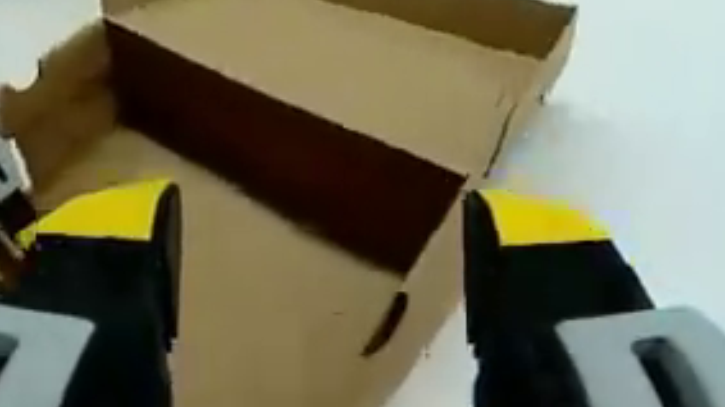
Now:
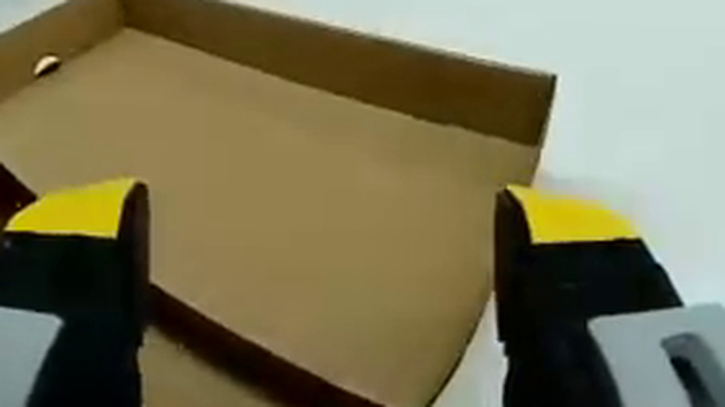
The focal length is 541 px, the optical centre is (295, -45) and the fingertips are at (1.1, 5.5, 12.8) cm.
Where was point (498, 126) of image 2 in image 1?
[520, 45]
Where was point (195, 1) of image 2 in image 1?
out of view
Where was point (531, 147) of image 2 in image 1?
[545, 62]
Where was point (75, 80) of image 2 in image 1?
[200, 2]
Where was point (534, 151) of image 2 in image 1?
[547, 68]
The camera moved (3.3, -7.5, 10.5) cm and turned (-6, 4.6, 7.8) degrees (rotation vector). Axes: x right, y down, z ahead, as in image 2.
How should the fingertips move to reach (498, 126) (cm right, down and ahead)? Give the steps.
Same point in image 1: (520, 45)
Lens distortion: large, but it mostly cancels out here
Without the rotation = (520, 45) rotated by (6, -4.6, -7.8) degrees = (475, -41)
Shift in y = -41 - 126 = -167 px
Pixels from centre = -41 - (-45) = 4 px
Depth = (focal length * move down - pixels from centre * move ahead) / shift = (541 * (-7.5) - 4 * 10.5) / (-167) = (-4057.5 - 42) / (-167) = -4099.5 / (-167) = 24.5 cm
Right of the camera ≈ 10.1 cm
Down from the camera ≈ 8.5 cm
From the fingertips = (right, down, depth) - fingertips = (10.1, 8.5, 24.5) - (1.1, 5.5, 12.8) = (9.0, 3.0, 11.7) cm
Between the fingers? no
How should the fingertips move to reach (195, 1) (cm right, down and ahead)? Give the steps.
Same point in image 1: out of view, so can't triangulate
Estimated depth ≈ 33.3 cm
Right of the camera = (x - centre x) * depth / focal length = (195 - 295) * 33.3 / 541 = -6.2 cm
Down from the camera = (y - centre y) * depth / focal length = (1 - (-45)) * 33.3 / 541 = 2.8 cm
From the fingertips = (right, down, depth) - fingertips = (-6.2, 2.8, 33.3) - (1.1, 5.5, 12.8) = (-7.3, -2.7, 20.5) cm
Between the fingers? no
